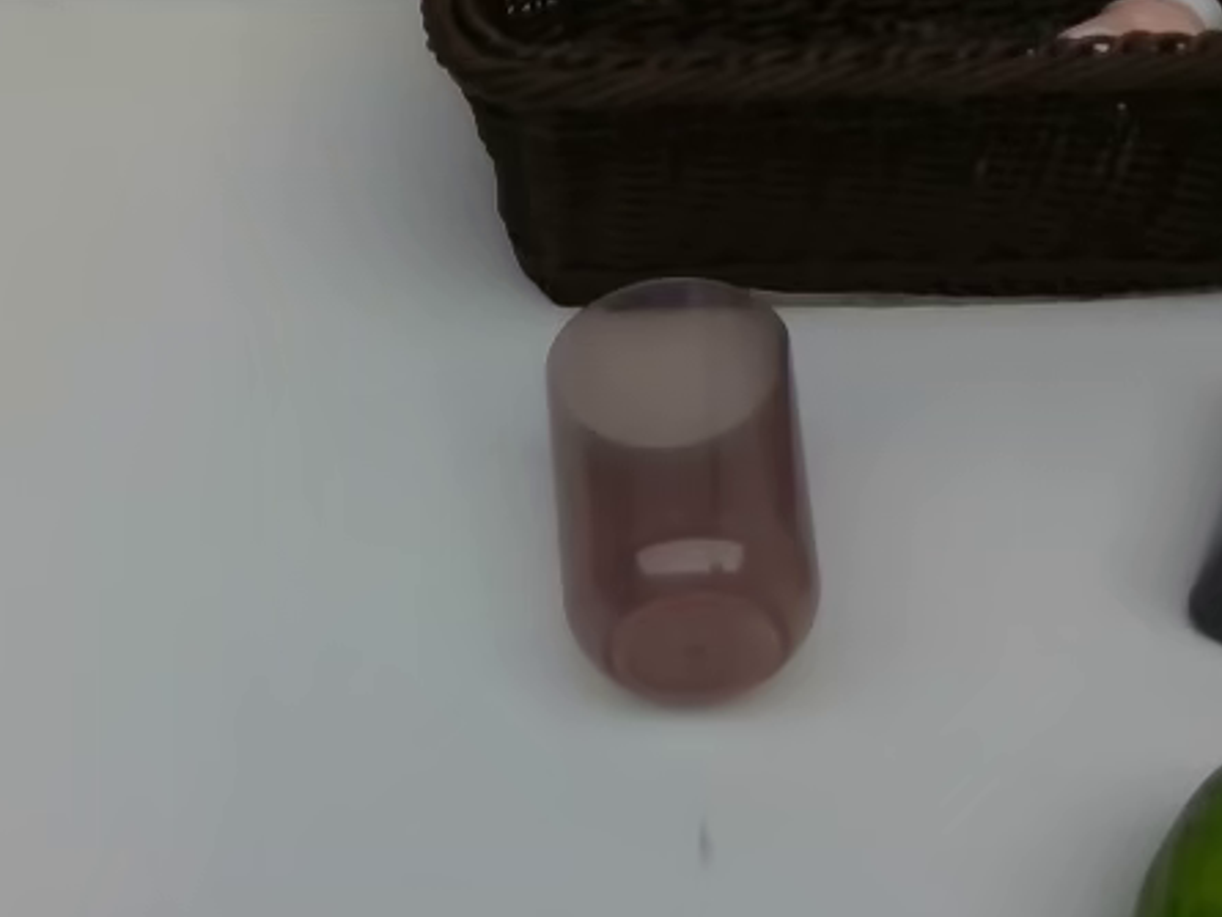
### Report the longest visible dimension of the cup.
About 11.1 cm.

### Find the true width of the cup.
About 6.1 cm.

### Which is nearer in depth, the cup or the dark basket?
The cup.

